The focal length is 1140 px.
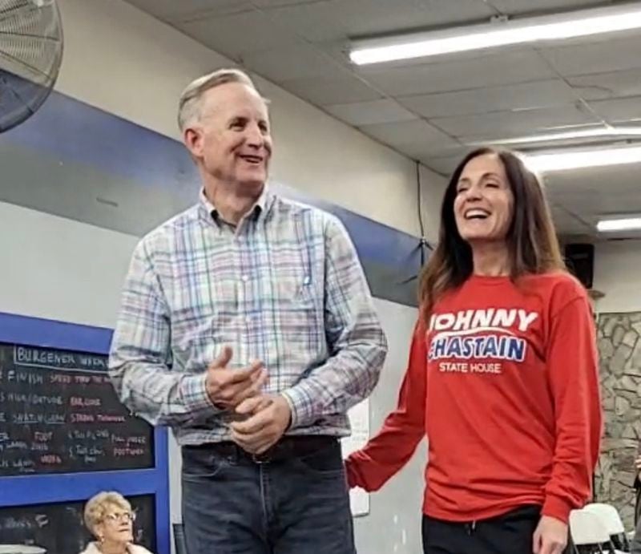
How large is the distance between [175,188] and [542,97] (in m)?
2.53

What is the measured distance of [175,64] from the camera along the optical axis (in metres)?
5.65

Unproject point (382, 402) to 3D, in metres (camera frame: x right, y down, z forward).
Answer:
(0.42, 0.86, 7.76)

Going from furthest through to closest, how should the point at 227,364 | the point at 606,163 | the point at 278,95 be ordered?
the point at 606,163 > the point at 278,95 > the point at 227,364

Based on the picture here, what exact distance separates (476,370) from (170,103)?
3.71 metres

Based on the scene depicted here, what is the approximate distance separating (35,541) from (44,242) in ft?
3.89

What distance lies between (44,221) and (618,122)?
13.8 ft

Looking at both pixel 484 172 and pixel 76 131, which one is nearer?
pixel 484 172

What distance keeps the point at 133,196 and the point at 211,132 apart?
10.8ft

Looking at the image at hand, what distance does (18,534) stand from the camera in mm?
4359

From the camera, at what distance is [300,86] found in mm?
6633

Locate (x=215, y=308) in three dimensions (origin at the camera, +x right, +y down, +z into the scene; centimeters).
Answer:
(-18, 5, 193)

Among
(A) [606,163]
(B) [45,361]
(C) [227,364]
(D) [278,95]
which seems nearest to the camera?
(C) [227,364]

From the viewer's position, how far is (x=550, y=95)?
6.79 m

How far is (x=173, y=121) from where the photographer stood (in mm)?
5582

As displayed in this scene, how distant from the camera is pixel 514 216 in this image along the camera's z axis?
2197 mm

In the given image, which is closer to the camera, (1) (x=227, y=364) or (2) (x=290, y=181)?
(1) (x=227, y=364)

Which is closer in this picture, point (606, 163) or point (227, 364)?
point (227, 364)

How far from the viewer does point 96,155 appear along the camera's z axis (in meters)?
4.92

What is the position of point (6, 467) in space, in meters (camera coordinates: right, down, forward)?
(-1.20, 0.73, 4.35)

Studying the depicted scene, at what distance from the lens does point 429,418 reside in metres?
2.23

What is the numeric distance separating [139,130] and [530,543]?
3.61 meters

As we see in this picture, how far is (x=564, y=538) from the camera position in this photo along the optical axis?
2031 millimetres
